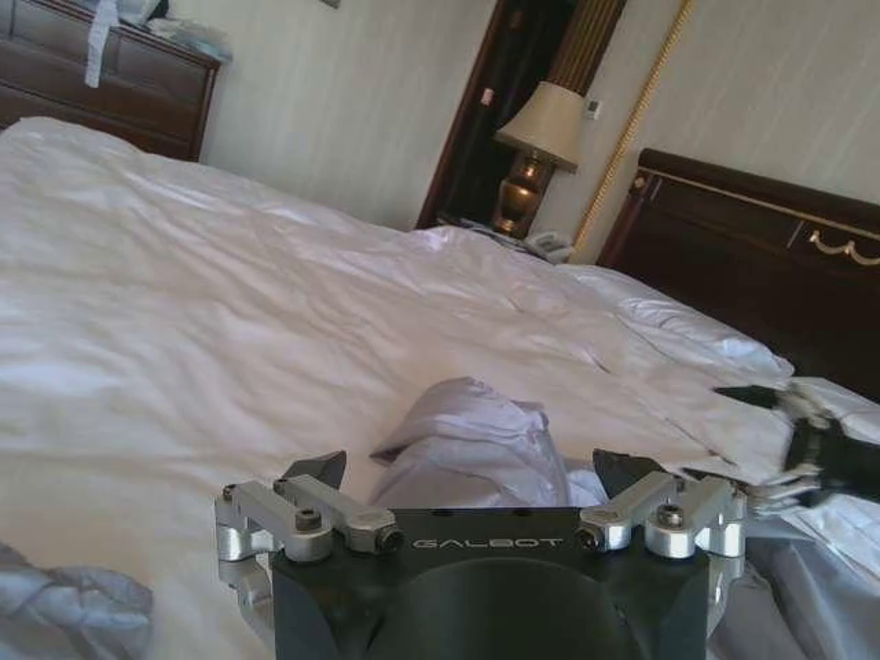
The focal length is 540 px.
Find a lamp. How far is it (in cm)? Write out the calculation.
Location: (545, 129)
Opposite edges: (499, 193), (582, 97)
Size in pixels = √((582 − 499)² + (193 − 97)²) = 127 px
True size ≈ 57.6 cm
Depth = focal length × true size / size in pixels = 540 × 57.6 / 127 = 244.9 cm
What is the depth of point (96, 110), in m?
2.439
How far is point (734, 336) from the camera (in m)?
1.712
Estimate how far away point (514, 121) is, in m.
2.609
